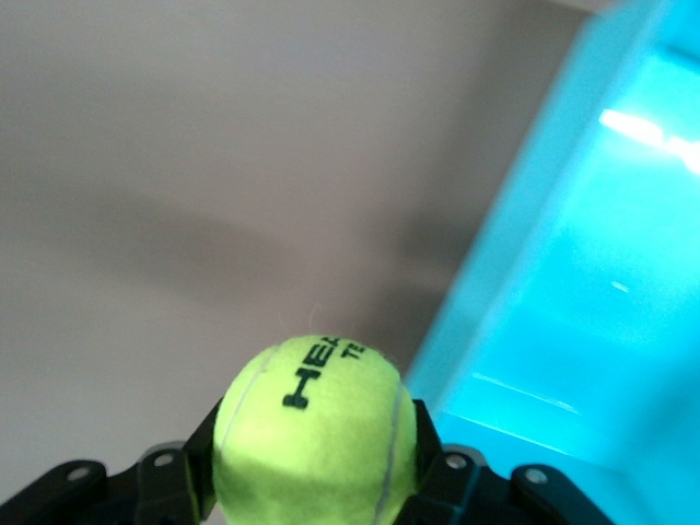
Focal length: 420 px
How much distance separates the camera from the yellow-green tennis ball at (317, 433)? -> Approximately 10.3 cm.
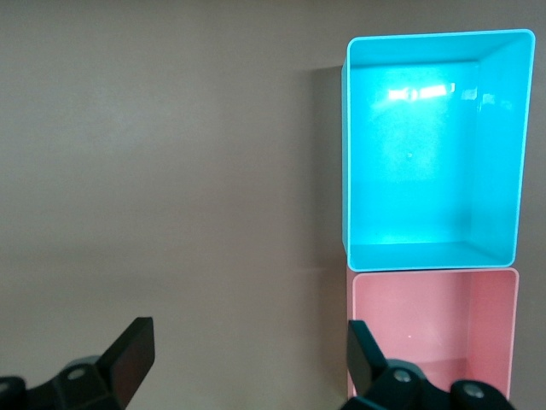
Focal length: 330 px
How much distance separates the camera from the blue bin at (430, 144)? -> Approximately 54.5 cm.
